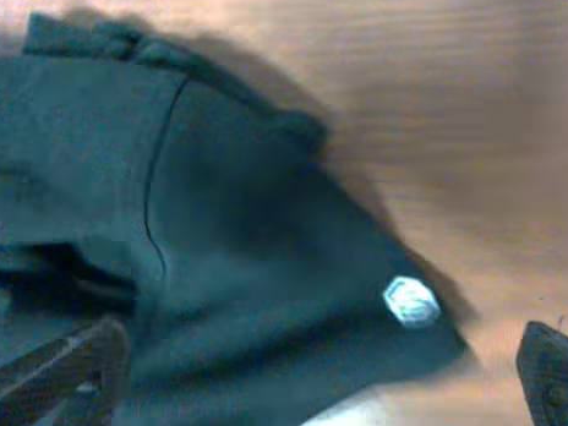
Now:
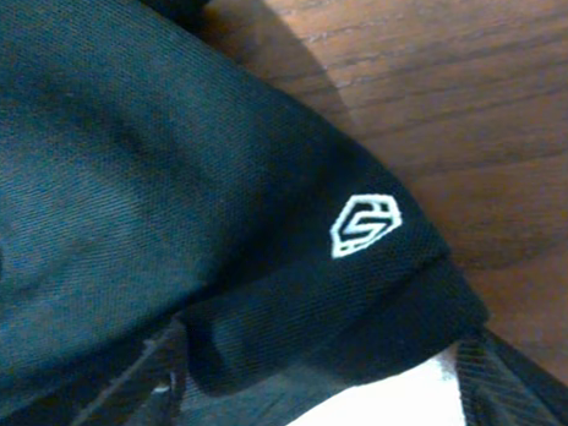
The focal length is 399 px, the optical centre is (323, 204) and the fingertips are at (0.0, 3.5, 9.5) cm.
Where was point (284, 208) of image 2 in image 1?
[362, 283]
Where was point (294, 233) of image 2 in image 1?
[368, 295]
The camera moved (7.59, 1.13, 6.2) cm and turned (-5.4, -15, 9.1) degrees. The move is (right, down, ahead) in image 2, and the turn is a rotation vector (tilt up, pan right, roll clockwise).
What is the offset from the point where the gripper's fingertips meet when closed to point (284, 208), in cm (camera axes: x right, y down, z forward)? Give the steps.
In image 1: (362, 283)
Lens distortion: small
Corrected for the turn = (362, 283) rotated by (5.4, 15, -9.1) degrees = (481, 232)
Parallax in x = 481 - 284 = 197 px
Pixels from centre = 481 - 323 = 158 px
Depth = (focal length × move right - pixels from centre × move ahead) / parallax = (399 × 7.59 - 158 × 6.2) / 197 = (3028.41 - 979.6) / 197 = 2048.81 / 197 = 10.4 cm
Right of the camera = (x - centre x) × depth / focal length = (284 - 323) × 10.4 / 399 = -1.0 cm
Down from the camera = (y - centre y) × depth / focal length = (208 - 204) × 10.4 / 399 = 0.1 cm
From the fingertips = (right, down, depth) - fingertips = (-1.0, 0.1, 10.4) - (0.0, 3.5, 9.5) = (-1.0, -3.4, 0.9) cm
Between the fingers? no
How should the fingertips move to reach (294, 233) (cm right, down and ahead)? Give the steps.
In image 1: (368, 295)
Lens distortion: small
Corrected for the turn = (368, 295) rotated by (5.4, 15, -9.1) degrees = (490, 244)
Parallax in x = 490 - 294 = 196 px
Pixels from centre = 490 - 323 = 167 px
Depth = (focal length × move right - pixels from centre × move ahead) / parallax = (399 × 7.59 - 167 × 6.2) / 196 = (3028.41 - 1035.4) / 196 = 1993.01 / 196 = 10.2 cm
Right of the camera = (x - centre x) × depth / focal length = (294 - 323) × 10.2 / 399 = -0.7 cm
Down from the camera = (y - centre y) × depth / focal length = (233 - 204) × 10.2 / 399 = 0.7 cm
From the fingertips = (right, down, depth) - fingertips = (-0.7, 0.7, 10.2) - (0.0, 3.5, 9.5) = (-0.7, -2.8, 0.7) cm
Between the fingers? no
